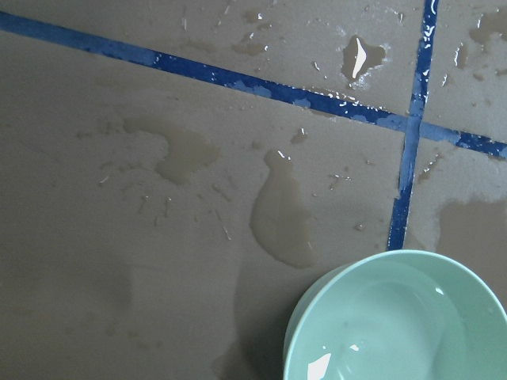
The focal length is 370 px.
Query: Could you check if the bowl at (x=394, y=314) is to the left or right of the puddle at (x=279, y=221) in this image?
Result: right
Query: Does the width of the puddle exceed 15 mm? Write 1 for yes and 0 for no.
Result: 1
Query: In the displayed image, does the bowl at (x=394, y=314) lie down or up relative to the puddle?
Result: down
